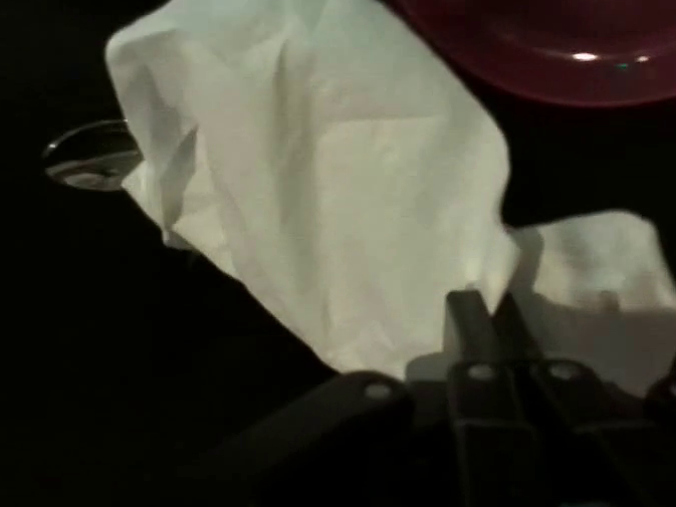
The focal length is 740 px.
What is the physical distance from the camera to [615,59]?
0.917 feet

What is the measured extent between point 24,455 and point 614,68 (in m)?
0.421

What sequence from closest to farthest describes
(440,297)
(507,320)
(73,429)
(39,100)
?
(507,320)
(440,297)
(39,100)
(73,429)

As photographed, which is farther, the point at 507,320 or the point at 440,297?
the point at 440,297

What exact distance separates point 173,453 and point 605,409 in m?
0.383

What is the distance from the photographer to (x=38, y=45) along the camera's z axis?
321 mm

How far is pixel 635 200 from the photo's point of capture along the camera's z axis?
0.318 meters

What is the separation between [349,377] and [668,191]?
24.1 centimetres

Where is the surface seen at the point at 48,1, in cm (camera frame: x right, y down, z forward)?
(-12.0, -10.5, 30.9)

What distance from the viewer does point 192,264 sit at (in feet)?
1.220

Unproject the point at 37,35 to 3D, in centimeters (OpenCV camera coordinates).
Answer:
(-12.9, -9.3, 31.8)

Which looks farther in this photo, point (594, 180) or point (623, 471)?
point (594, 180)

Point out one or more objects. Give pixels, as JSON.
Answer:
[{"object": "crumpled white tissue", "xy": [336, 174]}]

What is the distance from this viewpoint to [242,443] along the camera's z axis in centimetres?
10.7

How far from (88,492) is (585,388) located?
447 mm

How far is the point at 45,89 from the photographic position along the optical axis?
33.1 centimetres

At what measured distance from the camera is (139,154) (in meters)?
0.330

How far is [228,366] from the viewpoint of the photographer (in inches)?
16.06
